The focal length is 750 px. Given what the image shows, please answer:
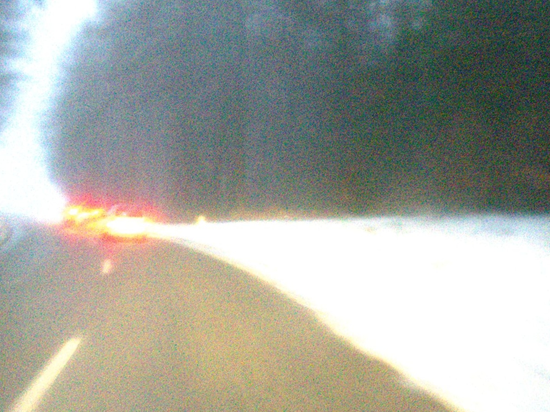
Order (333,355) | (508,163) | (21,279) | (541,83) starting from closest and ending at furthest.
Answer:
(333,355) → (21,279) → (541,83) → (508,163)

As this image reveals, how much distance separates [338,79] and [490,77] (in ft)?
28.6

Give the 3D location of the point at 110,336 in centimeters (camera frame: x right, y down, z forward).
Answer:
(-182, 138, 818)

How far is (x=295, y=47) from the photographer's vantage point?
965 inches

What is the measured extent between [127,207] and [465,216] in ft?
53.4

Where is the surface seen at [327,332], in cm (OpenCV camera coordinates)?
(61, 142, 887)

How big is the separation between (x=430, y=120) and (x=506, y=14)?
461cm

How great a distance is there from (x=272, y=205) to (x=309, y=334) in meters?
26.1

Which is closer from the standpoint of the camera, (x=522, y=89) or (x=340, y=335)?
(x=340, y=335)

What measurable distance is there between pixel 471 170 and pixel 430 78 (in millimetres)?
3738

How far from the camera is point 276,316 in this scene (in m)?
10.0

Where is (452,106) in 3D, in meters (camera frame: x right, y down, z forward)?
(4.32, -2.33, 18.51)

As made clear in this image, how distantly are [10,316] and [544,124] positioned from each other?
9.96m

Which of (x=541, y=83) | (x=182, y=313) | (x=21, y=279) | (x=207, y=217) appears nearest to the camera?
(x=182, y=313)

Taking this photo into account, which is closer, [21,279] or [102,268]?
[21,279]

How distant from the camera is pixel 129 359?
695 centimetres

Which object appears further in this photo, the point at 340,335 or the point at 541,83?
the point at 541,83

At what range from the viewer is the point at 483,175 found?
1679cm

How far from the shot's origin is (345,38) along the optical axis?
2428 centimetres

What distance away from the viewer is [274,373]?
6.54m

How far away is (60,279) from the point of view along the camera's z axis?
14005 mm

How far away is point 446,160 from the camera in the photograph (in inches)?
714

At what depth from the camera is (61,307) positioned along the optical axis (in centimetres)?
1032
